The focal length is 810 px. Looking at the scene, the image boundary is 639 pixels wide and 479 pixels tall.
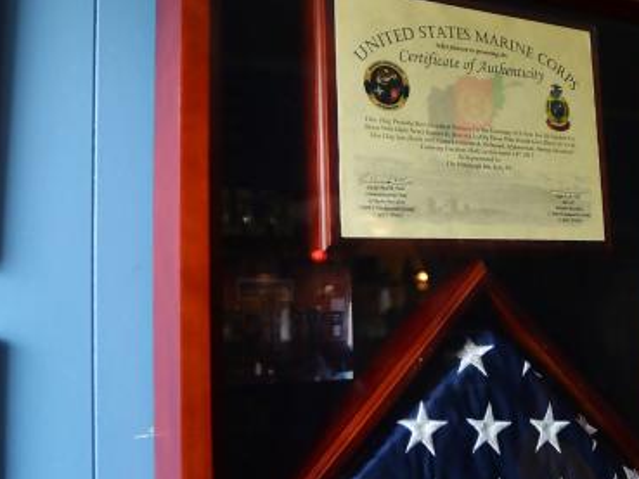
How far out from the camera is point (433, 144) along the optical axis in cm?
82

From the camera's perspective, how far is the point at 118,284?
79 cm

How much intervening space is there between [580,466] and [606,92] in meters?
0.43

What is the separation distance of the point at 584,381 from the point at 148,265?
0.47 meters

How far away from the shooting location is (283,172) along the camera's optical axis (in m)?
0.77

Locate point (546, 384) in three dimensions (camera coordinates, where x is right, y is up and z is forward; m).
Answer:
(0.24, -0.16, 0.84)

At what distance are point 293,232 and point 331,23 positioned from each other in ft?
0.68

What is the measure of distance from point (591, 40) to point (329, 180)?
38 centimetres

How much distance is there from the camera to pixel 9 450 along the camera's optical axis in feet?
2.43

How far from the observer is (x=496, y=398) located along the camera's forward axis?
818 millimetres

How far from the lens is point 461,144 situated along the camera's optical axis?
830 mm

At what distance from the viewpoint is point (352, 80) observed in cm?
79

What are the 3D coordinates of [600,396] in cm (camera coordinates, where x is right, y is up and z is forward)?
(31, -18, 87)

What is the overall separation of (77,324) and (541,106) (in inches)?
20.3

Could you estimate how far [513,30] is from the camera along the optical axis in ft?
2.86

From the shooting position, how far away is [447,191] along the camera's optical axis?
81 centimetres

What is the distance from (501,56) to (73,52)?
1.39 feet

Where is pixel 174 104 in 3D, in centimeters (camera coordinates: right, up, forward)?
(-12, 12, 73)
